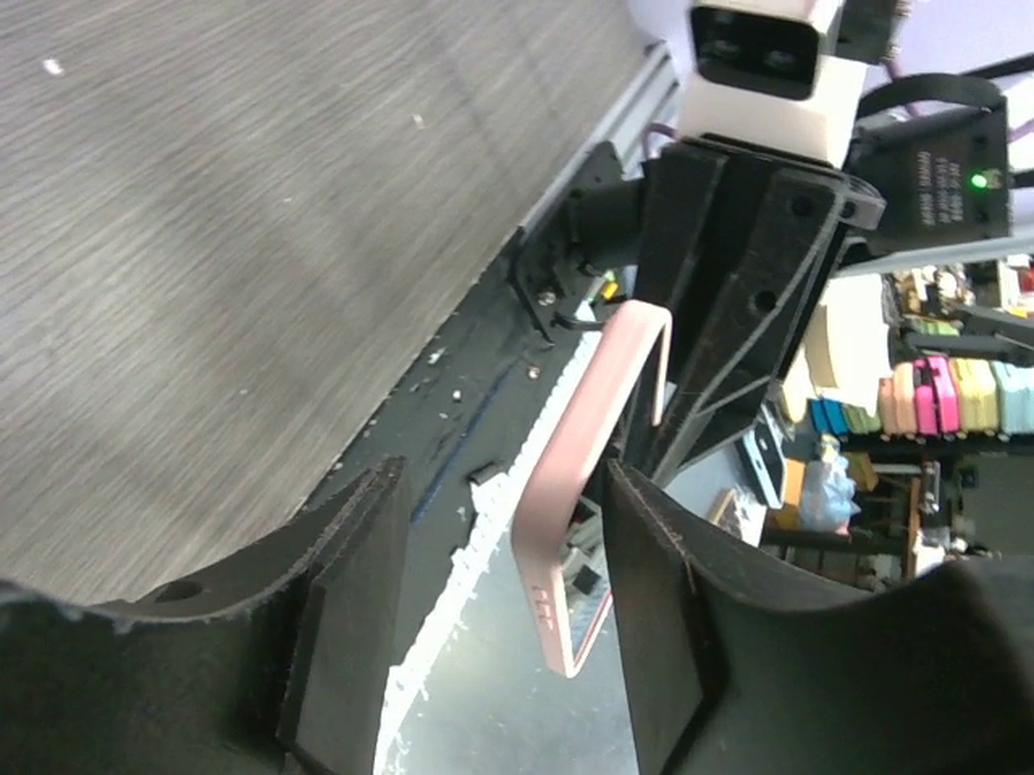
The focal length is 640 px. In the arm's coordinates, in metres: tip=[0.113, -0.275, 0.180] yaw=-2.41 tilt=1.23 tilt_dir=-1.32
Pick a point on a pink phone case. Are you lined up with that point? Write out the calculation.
Pink phone case: at (584, 431)
Going straight down, the gripper lands at: (504, 468)
Offset right in the image: about 0.002 m
Offset up in the image: about 0.008 m
Image right, in the arm's axes = (cos(yaw), sin(yaw)) = (cos(-2.41), sin(-2.41)) = (-0.744, -0.668)
Image up, in the arm's axes = (-sin(yaw), cos(yaw)) = (0.668, -0.744)
Move = offset right * image right + offset up * image up = 0.002 * (-0.744, -0.668) + 0.008 * (0.668, -0.744) = (0.004, -0.007) m
New position = tip + move = (0.113, -0.275) + (0.004, -0.007) = (0.117, -0.282) m
Distance to move = sqrt(0.004^2 + (-0.007)^2) = 0.008 m
Lined up (within 0.02 m)? 0.008 < 0.02, so yes
